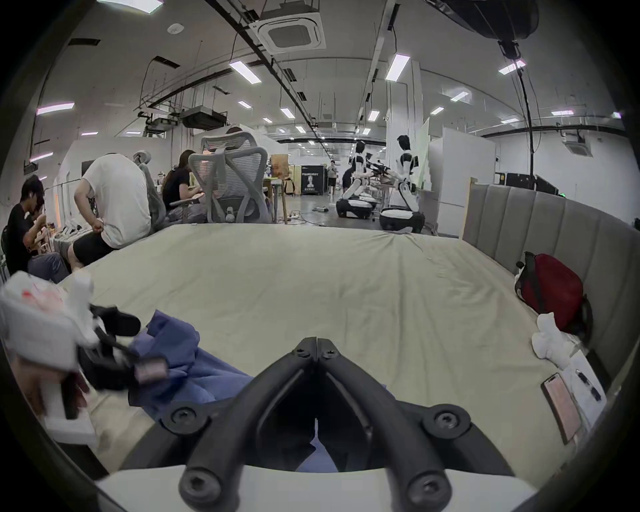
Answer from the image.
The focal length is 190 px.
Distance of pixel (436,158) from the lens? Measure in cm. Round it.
249 cm
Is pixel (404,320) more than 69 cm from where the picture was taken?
no
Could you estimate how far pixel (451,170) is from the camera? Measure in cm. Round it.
219 cm
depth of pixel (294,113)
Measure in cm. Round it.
610 cm
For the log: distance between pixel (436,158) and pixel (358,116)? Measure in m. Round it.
5.31 m
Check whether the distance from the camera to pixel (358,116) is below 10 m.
yes
